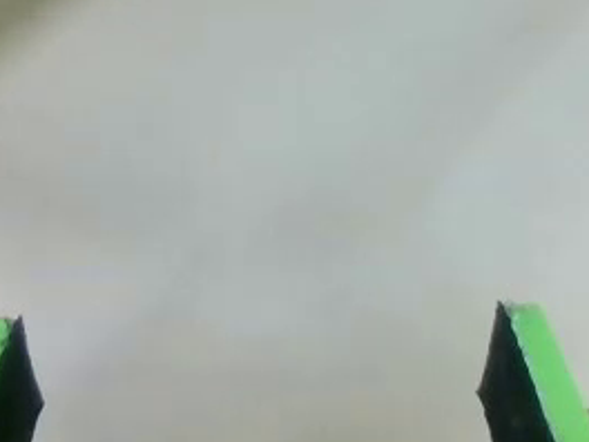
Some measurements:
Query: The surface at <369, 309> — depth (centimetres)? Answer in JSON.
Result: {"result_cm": 29.1}
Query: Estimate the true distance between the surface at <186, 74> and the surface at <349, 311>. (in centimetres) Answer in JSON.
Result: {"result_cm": 10.6}
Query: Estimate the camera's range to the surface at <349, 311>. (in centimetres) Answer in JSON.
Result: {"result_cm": 29.2}
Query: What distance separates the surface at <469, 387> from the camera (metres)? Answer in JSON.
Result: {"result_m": 0.287}
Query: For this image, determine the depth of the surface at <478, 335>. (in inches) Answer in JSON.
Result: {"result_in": 11.3}
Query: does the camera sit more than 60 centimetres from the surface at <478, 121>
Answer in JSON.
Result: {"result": false}
